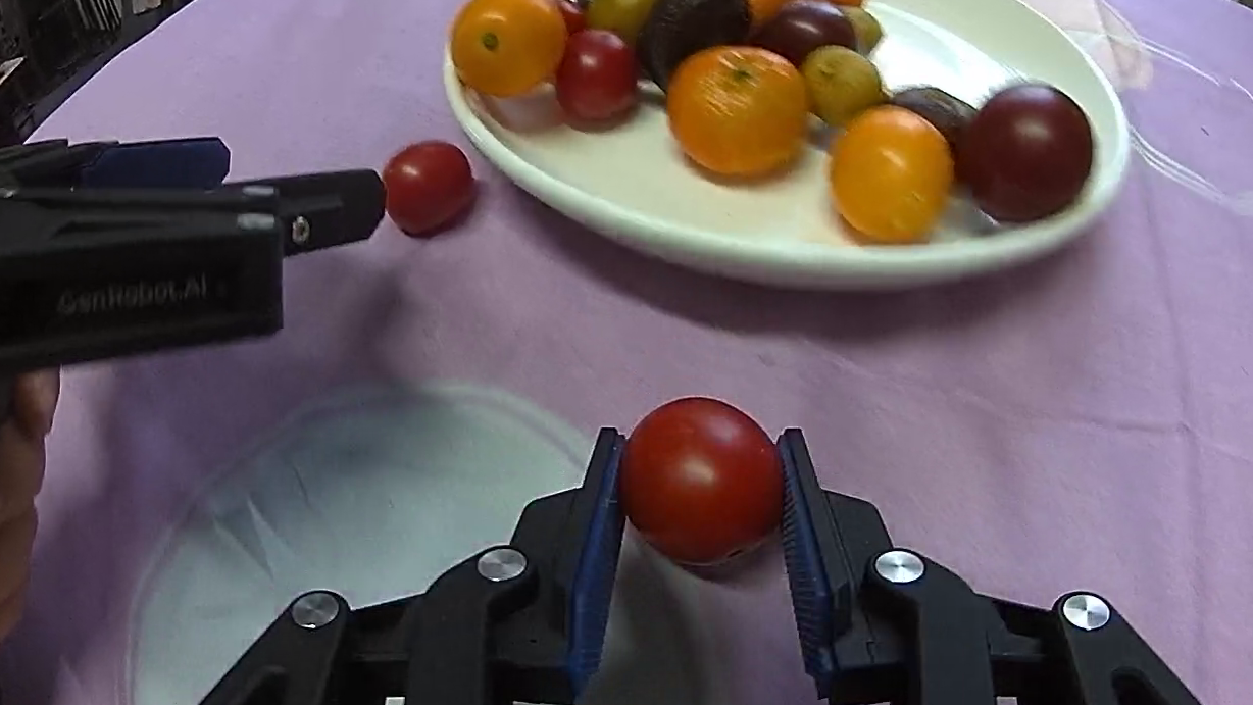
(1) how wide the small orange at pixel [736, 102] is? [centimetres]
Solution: Approximately 4.2 centimetres
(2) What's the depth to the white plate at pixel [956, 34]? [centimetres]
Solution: Approximately 26.2 centimetres
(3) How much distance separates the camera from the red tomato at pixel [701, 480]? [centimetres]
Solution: Approximately 10.3 centimetres
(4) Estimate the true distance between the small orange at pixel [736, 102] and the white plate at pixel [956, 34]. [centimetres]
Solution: Approximately 15.5 centimetres
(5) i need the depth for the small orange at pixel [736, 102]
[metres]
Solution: Approximately 0.175 metres
